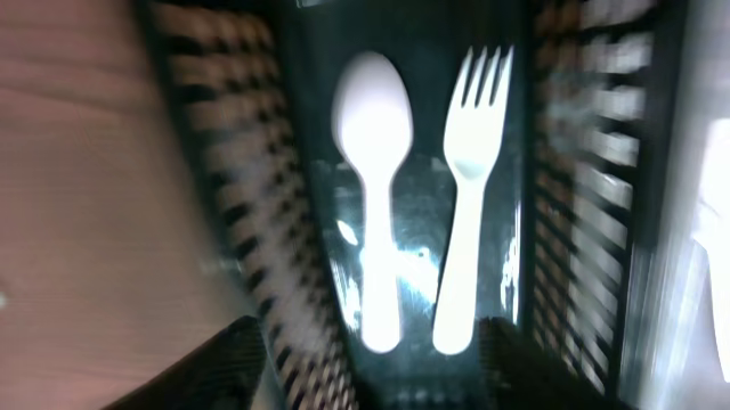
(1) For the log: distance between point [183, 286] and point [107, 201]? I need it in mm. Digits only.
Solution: 64
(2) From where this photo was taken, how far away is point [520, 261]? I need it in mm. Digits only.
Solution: 190
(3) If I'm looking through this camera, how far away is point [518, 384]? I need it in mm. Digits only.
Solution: 75
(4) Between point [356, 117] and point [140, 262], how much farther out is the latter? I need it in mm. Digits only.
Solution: 53
